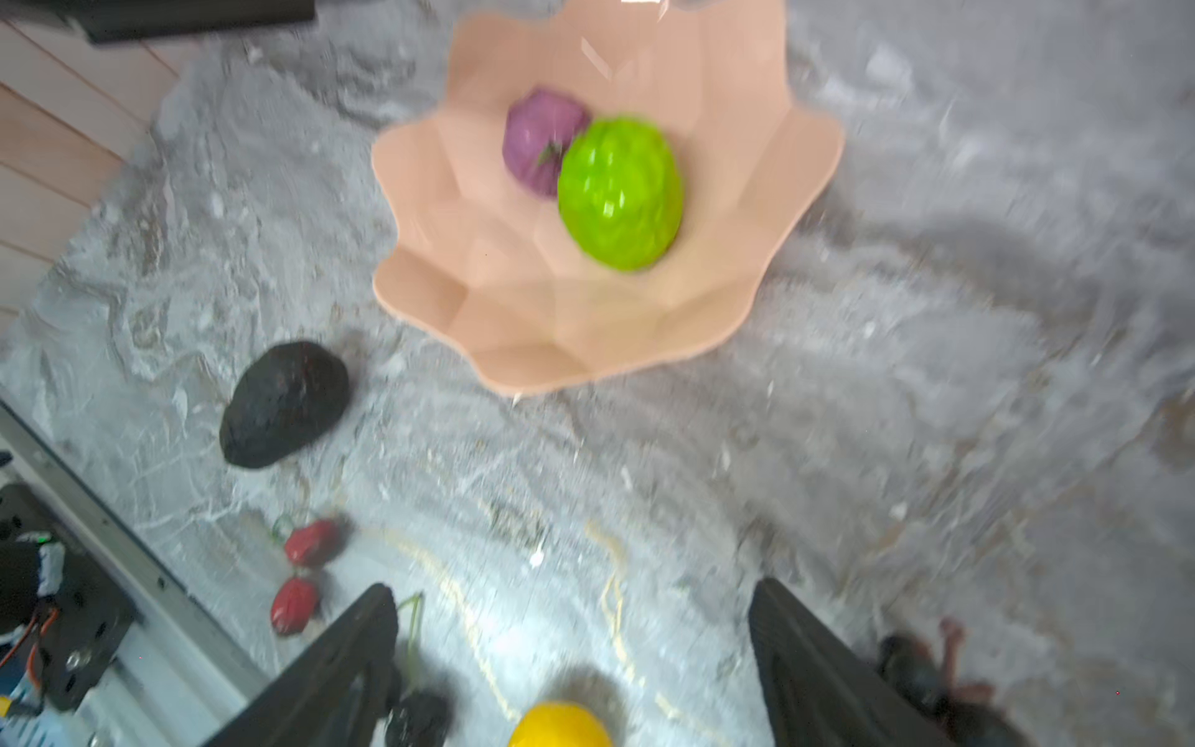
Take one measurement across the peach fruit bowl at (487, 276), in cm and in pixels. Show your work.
Actual size ≈ 23.6 cm
Edges: (387, 198), (817, 194)
Size in pixels = √((817 - 387)² + (198 - 194)²) = 430 px
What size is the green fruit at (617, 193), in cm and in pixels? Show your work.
Actual size ≈ 6.6 cm
Edges: (558, 193), (683, 193)
Size in pixels = 683 - 558 = 125 px
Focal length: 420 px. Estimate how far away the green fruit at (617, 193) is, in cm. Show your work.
Depth = focal length × actual size / size in pixels = 420 × 6.6 / 125 = 22.2 cm
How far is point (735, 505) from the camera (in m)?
0.217
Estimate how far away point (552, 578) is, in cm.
23.1
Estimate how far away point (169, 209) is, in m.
0.415
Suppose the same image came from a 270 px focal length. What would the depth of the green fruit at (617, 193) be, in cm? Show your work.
Depth = focal length × actual size / size in pixels = 270 × 6.6 / 125 = 14.3 cm
